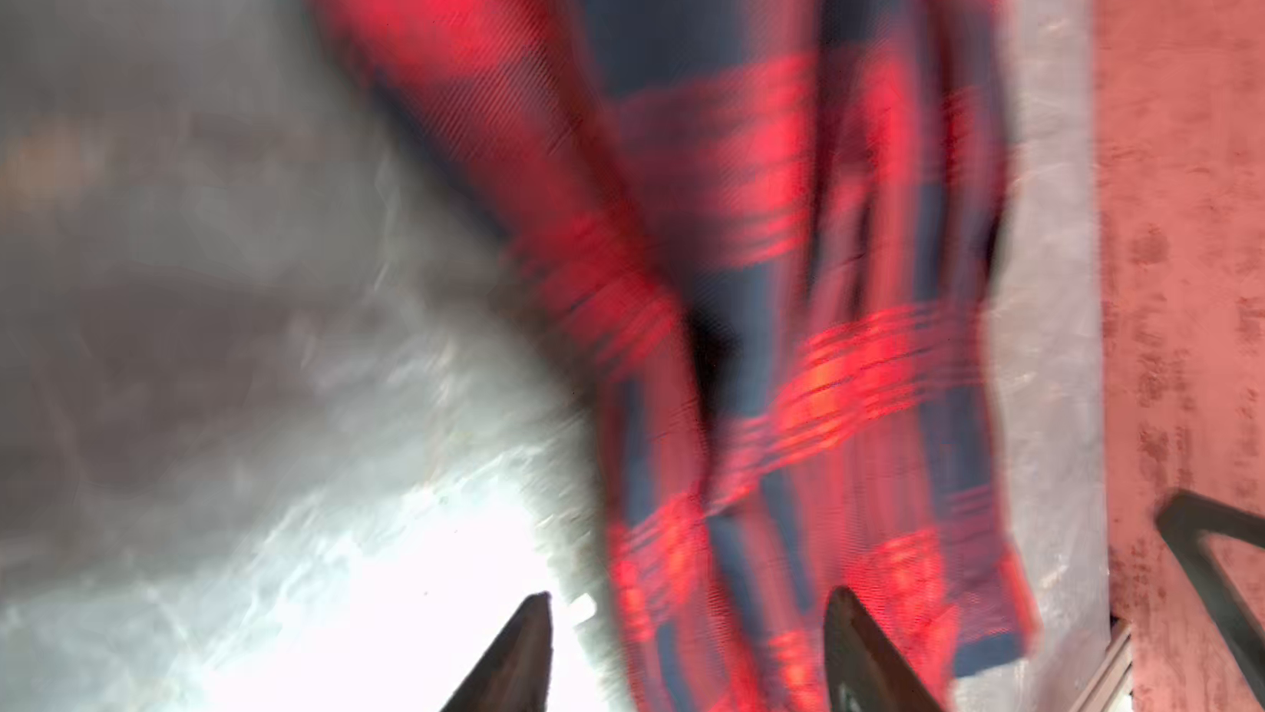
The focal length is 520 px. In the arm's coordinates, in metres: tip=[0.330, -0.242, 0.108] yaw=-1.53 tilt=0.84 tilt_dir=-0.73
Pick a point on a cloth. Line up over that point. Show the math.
Cloth: at (686, 60)
Going straight down, the gripper lands at: (509, 521)
Gap right in the picture ~ 0.007 m
Gap up in the picture ~ 0.108 m
Picture right, in the arm's axes = (cos(yaw), sin(yaw)) = (cos(-1.53), sin(-1.53)) = (0.041, -0.999)
Picture up, in the arm's axes = (-sin(yaw), cos(yaw)) = (0.999, 0.041)
Move = gap right * picture right + gap up * picture up = 0.007 * (0.041, -0.999) + 0.108 * (0.999, 0.041) = (0.108, -0.003) m
Target = tip + move = (0.330, -0.242) + (0.108, -0.003) = (0.438, -0.245) m
Distance to move = sqrt(0.108**2 + (-0.003)**2) = 0.108 m
Lined up before the move (within 0.02 m)? 0.108 >= 0.02, so no
